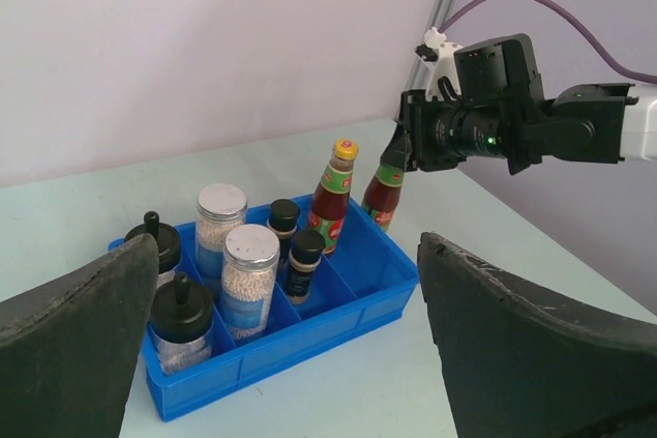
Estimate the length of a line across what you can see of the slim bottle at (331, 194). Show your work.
Real size ≈ 4.6 cm
Edges: (316, 190), (348, 200)
Size in the image = √((348 − 316)² + (200 − 190)²) = 34 px
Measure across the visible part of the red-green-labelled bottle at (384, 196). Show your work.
Real size ≈ 4.9 cm
Edges: (366, 189), (397, 202)
Size in the image = √((397 − 366)² + (202 − 189)²) = 34 px
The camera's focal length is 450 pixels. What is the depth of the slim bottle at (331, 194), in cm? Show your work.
Distance = focal length × real size ÷ size in the image = 450 × 4.6 ÷ 34 = 60.9 cm
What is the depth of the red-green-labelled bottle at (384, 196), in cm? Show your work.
Distance = focal length × real size ÷ size in the image = 450 × 4.9 ÷ 34 = 64.9 cm
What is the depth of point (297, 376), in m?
0.521
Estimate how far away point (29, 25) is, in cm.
58.0
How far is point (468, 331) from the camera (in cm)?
10.8
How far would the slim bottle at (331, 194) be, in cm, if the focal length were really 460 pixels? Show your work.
Distance = focal length × real size ÷ size in the image = 460 × 4.6 ÷ 34 = 62.2 cm
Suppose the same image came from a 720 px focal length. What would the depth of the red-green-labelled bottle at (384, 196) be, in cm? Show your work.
Distance = focal length × real size ÷ size in the image = 720 × 4.9 ÷ 34 = 103.8 cm
